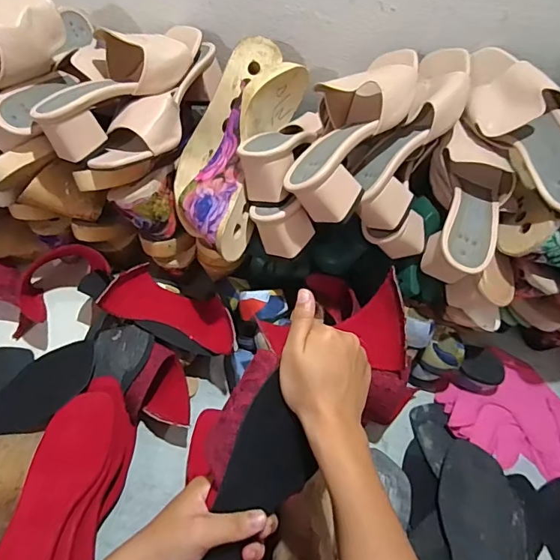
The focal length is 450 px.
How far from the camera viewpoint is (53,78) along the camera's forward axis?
51.0 centimetres

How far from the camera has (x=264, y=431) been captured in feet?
1.24

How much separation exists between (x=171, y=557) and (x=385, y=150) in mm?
431

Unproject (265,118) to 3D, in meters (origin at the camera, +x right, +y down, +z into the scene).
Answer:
(-0.019, -0.195, 0.526)

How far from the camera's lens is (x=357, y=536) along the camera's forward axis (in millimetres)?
328

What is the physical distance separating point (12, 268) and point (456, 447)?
24.31 inches

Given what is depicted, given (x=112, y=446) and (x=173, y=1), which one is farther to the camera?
(x=173, y=1)

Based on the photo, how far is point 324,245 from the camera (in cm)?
57.3

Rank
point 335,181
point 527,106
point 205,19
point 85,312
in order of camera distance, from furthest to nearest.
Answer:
point 85,312, point 205,19, point 527,106, point 335,181

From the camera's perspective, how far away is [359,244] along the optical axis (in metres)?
0.55

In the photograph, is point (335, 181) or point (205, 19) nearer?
point (335, 181)

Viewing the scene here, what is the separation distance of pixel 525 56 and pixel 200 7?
0.40 m

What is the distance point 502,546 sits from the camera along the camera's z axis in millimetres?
533

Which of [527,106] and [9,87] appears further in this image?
[527,106]

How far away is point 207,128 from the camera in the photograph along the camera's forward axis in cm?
54.6

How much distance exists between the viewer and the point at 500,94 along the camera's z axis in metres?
0.52

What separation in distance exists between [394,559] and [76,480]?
0.30 m

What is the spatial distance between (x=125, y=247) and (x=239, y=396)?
29.8 centimetres

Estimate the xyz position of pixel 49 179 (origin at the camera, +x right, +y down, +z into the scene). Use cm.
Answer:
(-27.1, -11.8, 49.8)

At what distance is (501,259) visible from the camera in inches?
21.64

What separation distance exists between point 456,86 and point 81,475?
0.56m

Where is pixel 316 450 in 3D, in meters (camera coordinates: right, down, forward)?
(0.026, 0.127, 0.356)

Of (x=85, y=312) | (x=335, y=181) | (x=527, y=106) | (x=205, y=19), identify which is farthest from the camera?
(x=85, y=312)
